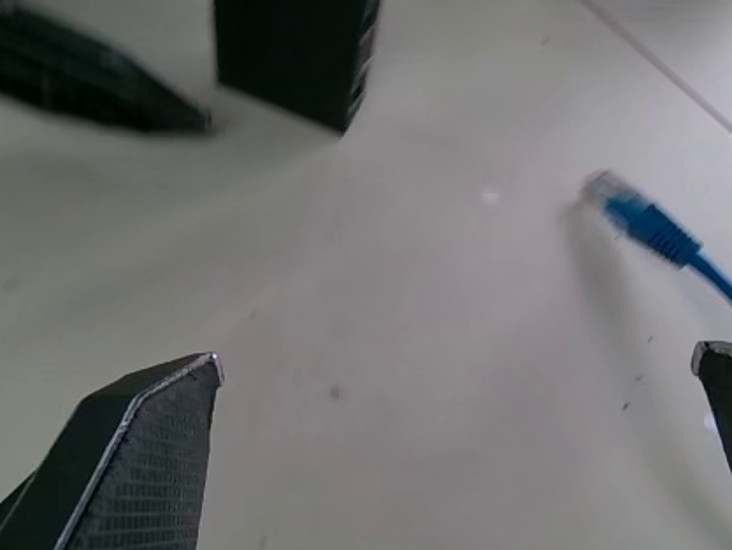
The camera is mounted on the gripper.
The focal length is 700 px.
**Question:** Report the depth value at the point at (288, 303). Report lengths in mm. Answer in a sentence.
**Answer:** Its depth is about 190 mm.

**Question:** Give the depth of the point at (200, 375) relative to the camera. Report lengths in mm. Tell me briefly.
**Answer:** Roughly 95 mm.

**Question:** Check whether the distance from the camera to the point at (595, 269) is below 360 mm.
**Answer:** yes

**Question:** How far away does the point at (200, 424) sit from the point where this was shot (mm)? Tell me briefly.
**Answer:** Maybe 92 mm.

